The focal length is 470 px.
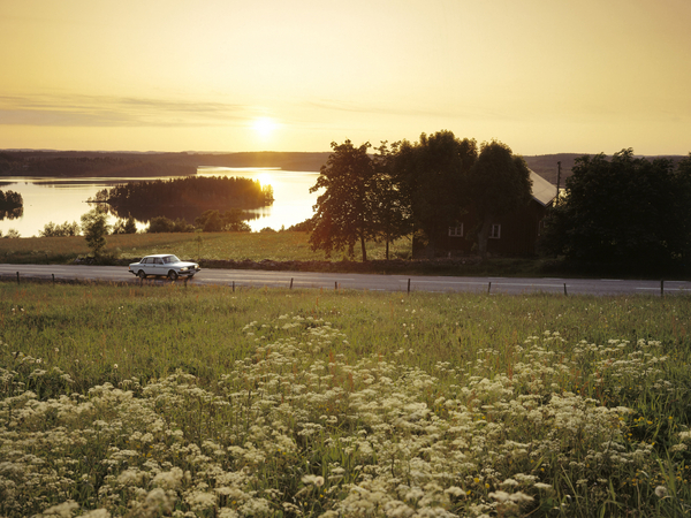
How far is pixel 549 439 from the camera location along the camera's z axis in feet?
19.1

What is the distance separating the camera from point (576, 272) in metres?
33.2

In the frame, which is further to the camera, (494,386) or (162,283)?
(162,283)

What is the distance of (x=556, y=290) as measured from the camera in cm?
2445

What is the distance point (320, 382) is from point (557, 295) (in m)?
16.0

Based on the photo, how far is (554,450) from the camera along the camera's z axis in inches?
210

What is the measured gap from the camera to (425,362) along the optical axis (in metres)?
9.26

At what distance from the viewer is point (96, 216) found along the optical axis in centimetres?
4111

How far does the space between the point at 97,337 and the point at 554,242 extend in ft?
105

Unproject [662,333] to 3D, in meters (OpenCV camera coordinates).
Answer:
(7.57, 1.77, 11.29)

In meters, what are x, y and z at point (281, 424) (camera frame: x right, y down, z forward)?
(-0.78, 2.02, 5.75)

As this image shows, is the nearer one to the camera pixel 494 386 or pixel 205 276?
pixel 494 386

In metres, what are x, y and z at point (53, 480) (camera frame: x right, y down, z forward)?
(-3.04, 2.31, 4.89)

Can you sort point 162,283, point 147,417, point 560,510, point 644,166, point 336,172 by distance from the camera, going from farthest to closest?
point 336,172 > point 644,166 > point 162,283 > point 147,417 > point 560,510

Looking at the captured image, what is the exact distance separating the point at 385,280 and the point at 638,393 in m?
22.4

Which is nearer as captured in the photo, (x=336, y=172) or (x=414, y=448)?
(x=414, y=448)

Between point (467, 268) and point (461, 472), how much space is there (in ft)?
97.3

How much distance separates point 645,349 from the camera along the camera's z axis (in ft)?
30.6

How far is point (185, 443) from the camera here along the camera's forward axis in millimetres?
6068

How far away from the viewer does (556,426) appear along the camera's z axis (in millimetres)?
5493

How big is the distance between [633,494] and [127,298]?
1894 cm

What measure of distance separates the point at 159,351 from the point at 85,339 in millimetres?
2630

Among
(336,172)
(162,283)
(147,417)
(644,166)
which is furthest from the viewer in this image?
(336,172)
